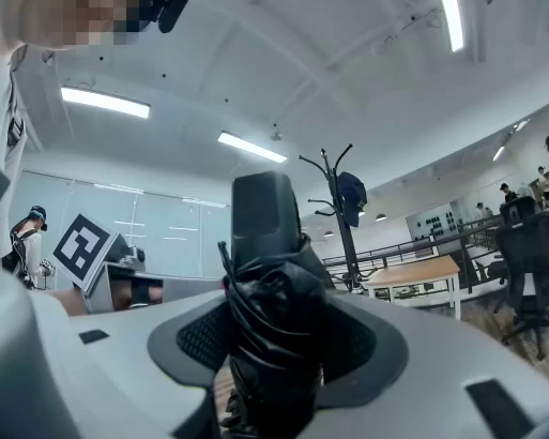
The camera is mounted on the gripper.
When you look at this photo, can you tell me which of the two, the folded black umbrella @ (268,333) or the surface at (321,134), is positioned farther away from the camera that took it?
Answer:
The surface at (321,134).
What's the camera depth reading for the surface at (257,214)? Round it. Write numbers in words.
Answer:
Ten centimetres.
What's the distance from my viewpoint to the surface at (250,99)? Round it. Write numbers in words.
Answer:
Two hundred twenty-nine centimetres.
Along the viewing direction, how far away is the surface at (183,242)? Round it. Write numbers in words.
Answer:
Two hundred forty-eight centimetres.
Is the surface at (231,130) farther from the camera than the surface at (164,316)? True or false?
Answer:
True.
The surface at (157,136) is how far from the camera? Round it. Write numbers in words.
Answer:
Two hundred thirty-six centimetres.
